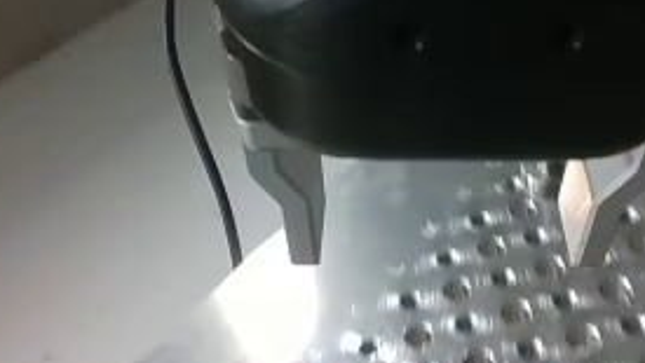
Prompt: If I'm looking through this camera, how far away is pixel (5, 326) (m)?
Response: Around 1.337 m

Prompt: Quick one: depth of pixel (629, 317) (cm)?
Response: Around 18.3 cm

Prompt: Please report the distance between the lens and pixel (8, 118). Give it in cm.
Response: Around 206.5 cm

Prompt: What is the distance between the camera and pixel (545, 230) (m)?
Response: Around 0.217 m

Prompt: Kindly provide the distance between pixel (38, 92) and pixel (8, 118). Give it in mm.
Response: Around 131 mm

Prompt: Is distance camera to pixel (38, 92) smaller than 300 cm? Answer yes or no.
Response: Yes

